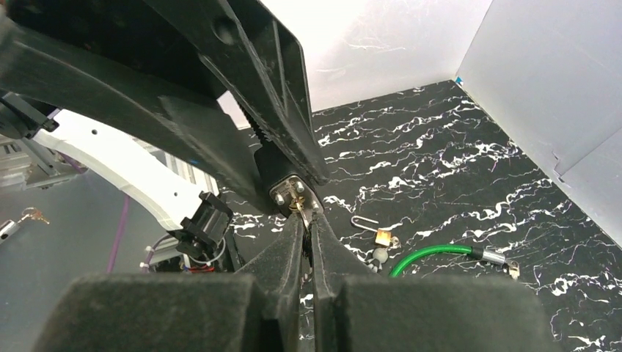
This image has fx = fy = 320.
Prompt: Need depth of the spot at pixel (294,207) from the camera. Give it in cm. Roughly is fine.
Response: 14 cm

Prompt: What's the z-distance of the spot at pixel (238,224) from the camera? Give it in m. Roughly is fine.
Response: 0.61 m

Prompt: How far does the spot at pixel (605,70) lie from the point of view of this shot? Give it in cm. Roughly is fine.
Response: 59 cm

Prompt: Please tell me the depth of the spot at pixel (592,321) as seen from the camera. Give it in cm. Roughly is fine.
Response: 54 cm

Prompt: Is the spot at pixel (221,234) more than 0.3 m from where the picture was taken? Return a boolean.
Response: True

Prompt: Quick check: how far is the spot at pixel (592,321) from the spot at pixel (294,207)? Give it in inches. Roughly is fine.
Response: 26 in

